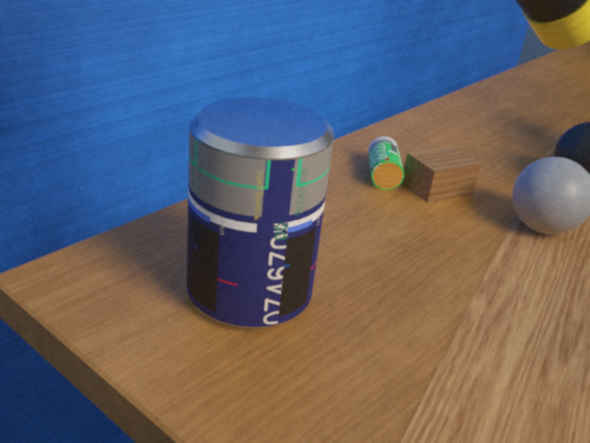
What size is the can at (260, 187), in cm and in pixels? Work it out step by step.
Actual size ~ 12.6 cm
Endpoints: (258, 329), (262, 98)
Apparent size = sqrt((262 - 258)**2 + (329 - 98)**2) = 231 px
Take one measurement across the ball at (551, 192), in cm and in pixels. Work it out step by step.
Actual size ~ 5.5 cm
Endpoints: (551, 157), (551, 234)
Apparent size = 234 - 157 = 77 px
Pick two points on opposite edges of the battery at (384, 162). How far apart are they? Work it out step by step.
Actual size ~ 2.5 cm
Endpoints: (370, 166), (400, 159)
Apparent size = sqrt((400 - 370)**2 + (166 - 159)**2) = 31 px
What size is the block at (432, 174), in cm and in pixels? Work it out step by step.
Actual size ~ 6.0 cm
Endpoints: (404, 179), (479, 168)
Apparent size = sqrt((479 - 404)**2 + (179 - 168)**2) = 76 px
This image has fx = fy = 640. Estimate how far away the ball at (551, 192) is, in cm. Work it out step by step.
Distance from the camera = focal length * actual size / apparent size = 640 * 5.5 / 77 = 45.7 cm
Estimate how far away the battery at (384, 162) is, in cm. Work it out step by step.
Distance from the camera = focal length * actual size / apparent size = 640 * 2.5 / 31 = 51.6 cm
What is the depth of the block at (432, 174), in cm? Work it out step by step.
Distance from the camera = focal length * actual size / apparent size = 640 * 6.0 / 76 = 50.5 cm
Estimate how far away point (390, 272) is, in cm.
41.5
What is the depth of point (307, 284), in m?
0.354
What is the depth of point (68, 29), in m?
0.477
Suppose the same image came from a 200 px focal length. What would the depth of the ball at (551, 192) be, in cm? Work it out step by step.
Distance from the camera = focal length * actual size / apparent size = 200 * 5.5 / 77 = 14.3 cm
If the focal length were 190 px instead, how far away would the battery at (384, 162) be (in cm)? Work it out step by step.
Distance from the camera = focal length * actual size / apparent size = 190 * 2.5 / 31 = 15.3 cm
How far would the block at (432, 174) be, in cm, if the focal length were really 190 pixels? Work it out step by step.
Distance from the camera = focal length * actual size / apparent size = 190 * 6.0 / 76 = 15.0 cm
